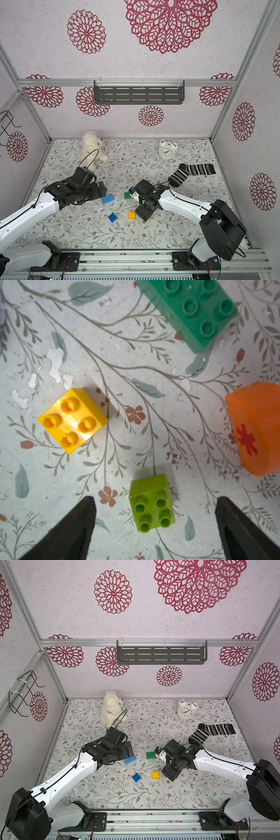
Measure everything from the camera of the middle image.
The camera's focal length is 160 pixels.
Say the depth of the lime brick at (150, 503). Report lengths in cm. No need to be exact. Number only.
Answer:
12
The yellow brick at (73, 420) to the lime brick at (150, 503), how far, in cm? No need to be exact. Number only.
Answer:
8
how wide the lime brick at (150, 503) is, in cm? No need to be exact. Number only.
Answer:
3
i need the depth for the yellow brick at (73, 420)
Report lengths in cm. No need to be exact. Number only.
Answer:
11
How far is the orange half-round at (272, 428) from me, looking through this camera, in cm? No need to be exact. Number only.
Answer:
10
